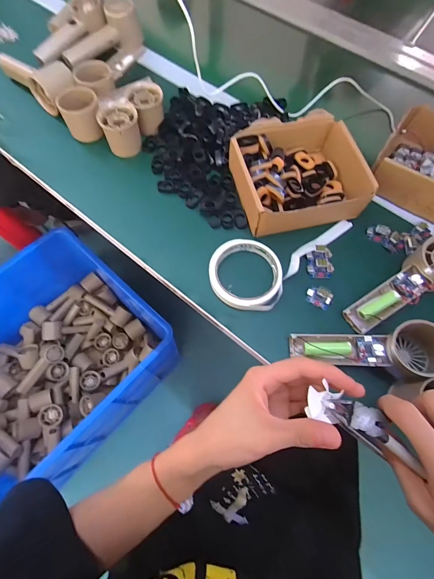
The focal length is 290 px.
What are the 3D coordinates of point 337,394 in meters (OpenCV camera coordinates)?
(0.099, 0.086, 0.237)

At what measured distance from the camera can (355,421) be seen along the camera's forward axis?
0.742ft

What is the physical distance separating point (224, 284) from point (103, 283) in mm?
689

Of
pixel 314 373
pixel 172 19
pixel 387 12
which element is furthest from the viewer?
pixel 172 19

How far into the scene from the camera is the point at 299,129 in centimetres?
42.0

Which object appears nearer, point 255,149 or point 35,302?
point 255,149

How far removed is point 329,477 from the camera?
440 millimetres

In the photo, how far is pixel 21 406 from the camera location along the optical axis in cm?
80.1

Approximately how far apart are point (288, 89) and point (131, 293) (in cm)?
106.6

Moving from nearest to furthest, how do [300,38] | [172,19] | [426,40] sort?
1. [426,40]
2. [300,38]
3. [172,19]

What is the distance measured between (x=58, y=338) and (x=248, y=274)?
77.5 cm

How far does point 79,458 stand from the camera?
828 mm

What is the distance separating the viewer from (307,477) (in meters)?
0.44

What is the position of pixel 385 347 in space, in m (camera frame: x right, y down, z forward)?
(0.183, 0.062, 0.311)

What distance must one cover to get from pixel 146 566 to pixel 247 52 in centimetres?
151.1

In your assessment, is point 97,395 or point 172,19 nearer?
point 97,395

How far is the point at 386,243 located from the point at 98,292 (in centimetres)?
84.5

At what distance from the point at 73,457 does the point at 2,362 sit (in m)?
0.39

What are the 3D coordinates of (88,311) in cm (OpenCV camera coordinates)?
(-43.0, 7.5, 96.6)

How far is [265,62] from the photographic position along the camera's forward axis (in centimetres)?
113.9

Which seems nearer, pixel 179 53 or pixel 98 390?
pixel 98 390

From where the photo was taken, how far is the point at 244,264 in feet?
1.28

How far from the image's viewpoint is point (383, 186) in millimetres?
426
